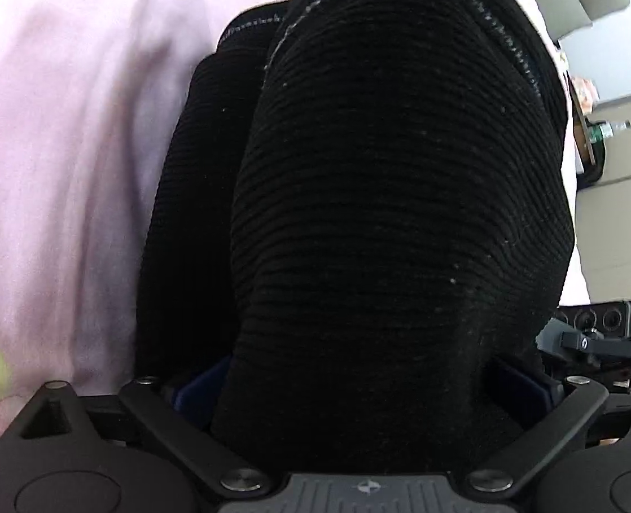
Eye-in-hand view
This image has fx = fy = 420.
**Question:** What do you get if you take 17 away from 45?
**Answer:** Taking 17 away from 45 leaves 28.

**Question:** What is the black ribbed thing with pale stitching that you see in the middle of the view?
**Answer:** It is a piece of black ribbed fabric, probably a garment, bunched or folded up.

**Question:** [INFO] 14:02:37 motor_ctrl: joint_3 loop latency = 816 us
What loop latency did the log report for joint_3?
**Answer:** The log reported a loop latency of 816 us for joint_3.

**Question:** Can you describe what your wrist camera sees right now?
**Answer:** A bunched piece of black ribbed fabric fills the middle of the view, between the jaws of a dark gripper at the bottom edge. Behind it is a pale pink cloth surface, and some small items and part of another device are visible along the right side.

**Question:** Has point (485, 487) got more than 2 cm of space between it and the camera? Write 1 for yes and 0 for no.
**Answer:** 1

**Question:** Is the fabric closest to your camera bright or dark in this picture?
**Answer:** Very dark, almost black.

